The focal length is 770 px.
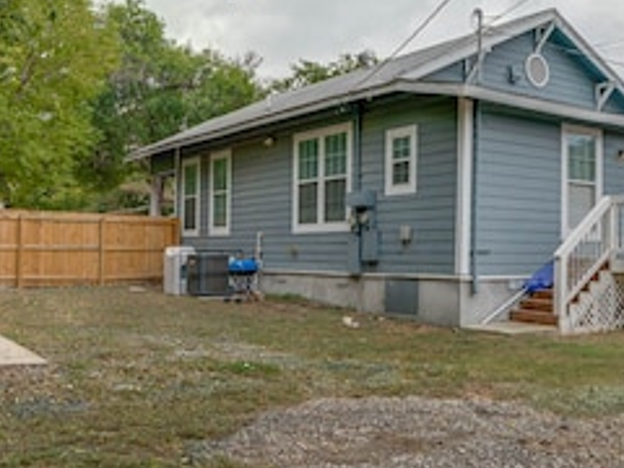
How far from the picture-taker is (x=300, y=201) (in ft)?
46.5

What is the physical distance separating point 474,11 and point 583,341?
5374 mm

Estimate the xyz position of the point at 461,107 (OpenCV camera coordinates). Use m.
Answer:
(2.14, -1.79, 10.64)

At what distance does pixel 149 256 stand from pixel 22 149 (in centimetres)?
688

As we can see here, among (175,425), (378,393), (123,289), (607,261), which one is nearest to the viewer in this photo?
(175,425)

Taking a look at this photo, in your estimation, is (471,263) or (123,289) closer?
(471,263)

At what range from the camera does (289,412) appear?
5.68 m

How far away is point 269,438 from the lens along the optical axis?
16.4ft

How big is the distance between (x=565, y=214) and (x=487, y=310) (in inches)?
91.5

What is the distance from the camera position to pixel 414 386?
6.65 meters

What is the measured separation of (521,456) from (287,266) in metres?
10.2

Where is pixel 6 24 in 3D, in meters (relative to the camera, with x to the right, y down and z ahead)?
(-5.38, -3.82, 14.62)

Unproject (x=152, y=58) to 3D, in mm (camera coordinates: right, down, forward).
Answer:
(-6205, -7115, 31758)

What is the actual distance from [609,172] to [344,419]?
9029 mm

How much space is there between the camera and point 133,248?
18.8 meters

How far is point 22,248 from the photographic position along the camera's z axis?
58.3ft

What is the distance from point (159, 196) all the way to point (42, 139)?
17.5 ft

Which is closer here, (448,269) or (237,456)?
(237,456)

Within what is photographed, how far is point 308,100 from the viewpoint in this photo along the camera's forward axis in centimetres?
1377

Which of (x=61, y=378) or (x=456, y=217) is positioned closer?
(x=61, y=378)

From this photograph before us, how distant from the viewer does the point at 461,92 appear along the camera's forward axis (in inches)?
396

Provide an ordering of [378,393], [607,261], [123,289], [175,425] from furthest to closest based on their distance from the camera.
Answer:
[123,289] → [607,261] → [378,393] → [175,425]

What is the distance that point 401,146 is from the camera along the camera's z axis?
1190 cm
